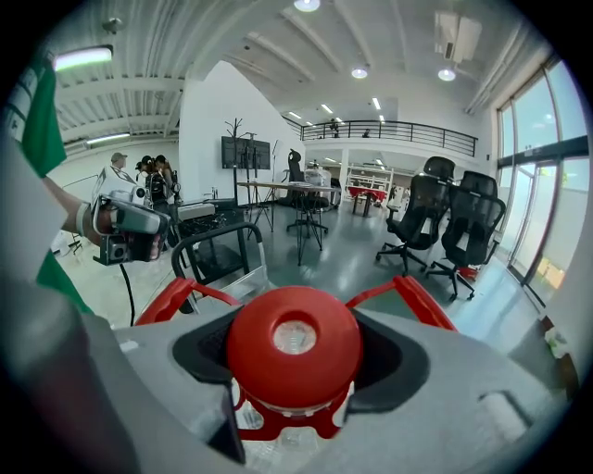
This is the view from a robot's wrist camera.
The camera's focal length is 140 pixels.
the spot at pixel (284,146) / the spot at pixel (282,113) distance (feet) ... 14.4
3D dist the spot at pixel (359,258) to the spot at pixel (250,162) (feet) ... 9.6
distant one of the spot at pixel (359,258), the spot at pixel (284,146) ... spot at pixel (284,146)
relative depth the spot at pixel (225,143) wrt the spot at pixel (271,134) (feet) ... -2.7
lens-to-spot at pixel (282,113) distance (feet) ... 19.1
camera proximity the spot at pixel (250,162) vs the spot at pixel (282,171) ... spot at pixel (250,162)
